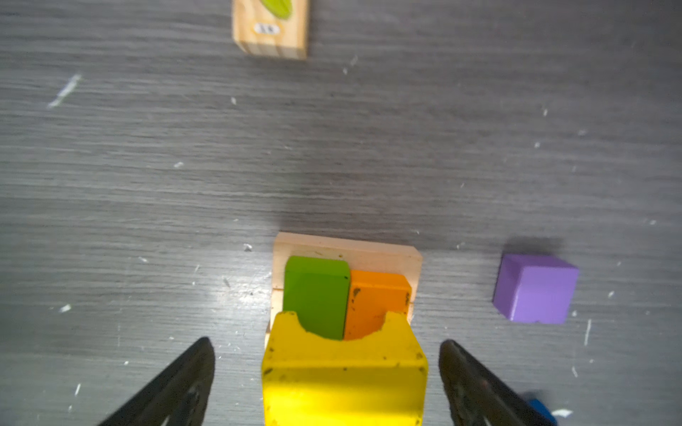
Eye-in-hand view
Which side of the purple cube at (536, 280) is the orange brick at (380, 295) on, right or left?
Left
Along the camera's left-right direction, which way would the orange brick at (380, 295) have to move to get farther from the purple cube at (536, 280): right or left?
Left
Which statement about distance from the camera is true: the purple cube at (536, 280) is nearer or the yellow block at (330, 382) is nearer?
The yellow block is nearer
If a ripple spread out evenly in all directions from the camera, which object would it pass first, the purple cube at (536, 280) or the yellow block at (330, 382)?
The yellow block
